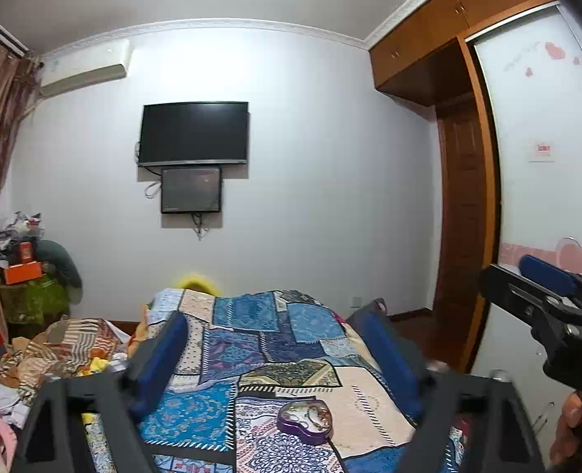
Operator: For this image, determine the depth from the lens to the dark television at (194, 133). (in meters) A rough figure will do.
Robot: About 1.46 m
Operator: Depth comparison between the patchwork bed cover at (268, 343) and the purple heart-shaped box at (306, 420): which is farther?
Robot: The patchwork bed cover
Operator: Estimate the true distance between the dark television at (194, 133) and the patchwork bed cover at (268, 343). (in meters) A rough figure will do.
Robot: About 1.34 m
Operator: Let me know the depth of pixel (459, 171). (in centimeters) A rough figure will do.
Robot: About 180 cm
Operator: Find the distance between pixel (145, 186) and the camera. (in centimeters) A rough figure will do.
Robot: About 148 cm
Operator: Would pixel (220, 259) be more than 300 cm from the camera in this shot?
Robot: No
